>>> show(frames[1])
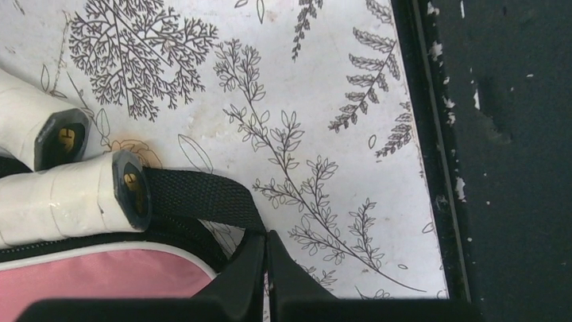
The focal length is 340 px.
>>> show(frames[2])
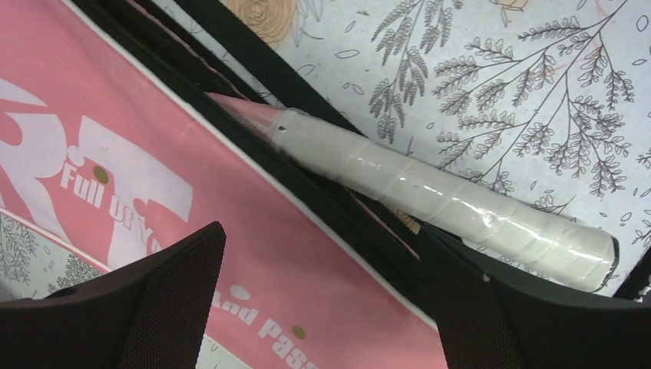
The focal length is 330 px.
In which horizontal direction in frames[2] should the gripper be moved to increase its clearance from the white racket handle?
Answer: Left
